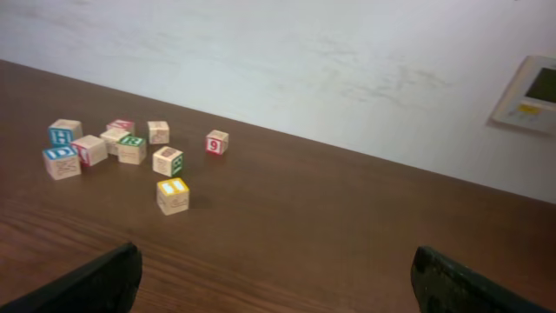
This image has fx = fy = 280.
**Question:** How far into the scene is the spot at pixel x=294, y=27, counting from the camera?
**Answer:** 53.8 cm

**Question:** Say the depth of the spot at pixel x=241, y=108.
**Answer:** 63.2 cm

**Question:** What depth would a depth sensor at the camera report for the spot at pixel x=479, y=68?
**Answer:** 51.3 cm

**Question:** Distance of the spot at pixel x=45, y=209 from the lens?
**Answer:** 31.4 cm

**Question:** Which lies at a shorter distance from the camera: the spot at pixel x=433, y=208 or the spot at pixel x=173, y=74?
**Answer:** the spot at pixel x=433, y=208

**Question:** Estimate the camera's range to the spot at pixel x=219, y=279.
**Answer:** 28.3 cm

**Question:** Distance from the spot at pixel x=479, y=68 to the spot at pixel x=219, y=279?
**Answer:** 56.6 cm

